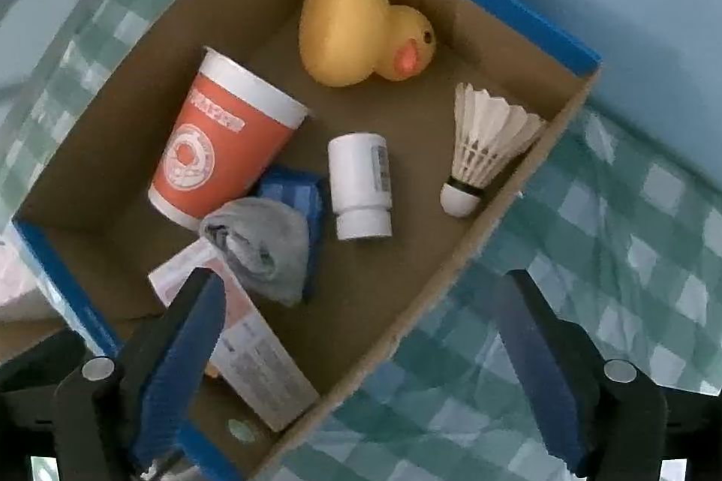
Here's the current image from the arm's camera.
1. From the camera's view, a person staring at the paper cup hears 'look at the white bottle at (362, 197)'. Which way do they turn, left or right?
right
2. When passing the paper cup over to the white bottle at (362, 197), does the object travel leftward in the photo?
no
